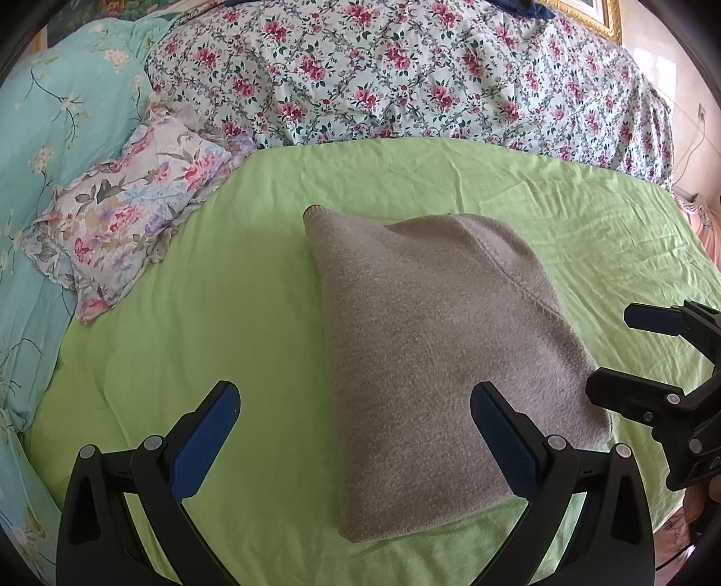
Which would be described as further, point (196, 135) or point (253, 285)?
point (196, 135)

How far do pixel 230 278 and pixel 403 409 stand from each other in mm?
259

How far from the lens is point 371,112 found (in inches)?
17.10

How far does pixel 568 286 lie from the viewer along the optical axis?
0.288m

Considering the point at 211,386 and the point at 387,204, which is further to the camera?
the point at 387,204

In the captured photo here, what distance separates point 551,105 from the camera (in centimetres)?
36.8

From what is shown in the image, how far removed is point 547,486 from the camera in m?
0.047

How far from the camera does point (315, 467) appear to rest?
0.192 meters

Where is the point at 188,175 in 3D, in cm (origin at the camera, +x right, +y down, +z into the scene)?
(-29.1, -22.2, 38.5)

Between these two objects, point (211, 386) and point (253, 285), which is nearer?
point (211, 386)

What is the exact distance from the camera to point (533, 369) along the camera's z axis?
178mm

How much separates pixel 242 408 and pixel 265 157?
1.446 feet

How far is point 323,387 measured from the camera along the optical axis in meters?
0.233

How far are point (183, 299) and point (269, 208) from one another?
18.2cm

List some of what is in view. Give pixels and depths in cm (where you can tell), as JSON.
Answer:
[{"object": "grey-brown knitted garment", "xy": [442, 352], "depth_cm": 18.3}, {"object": "turquoise flowered quilt", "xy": [59, 117]}, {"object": "flowered pillow", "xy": [131, 211], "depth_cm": 31.6}, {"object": "green sheet", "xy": [216, 325], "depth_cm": 28.0}]

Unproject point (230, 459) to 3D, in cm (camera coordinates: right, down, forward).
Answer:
(-10.6, 13.4, 19.4)

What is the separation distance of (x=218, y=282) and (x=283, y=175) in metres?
0.224

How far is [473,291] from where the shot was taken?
217 mm
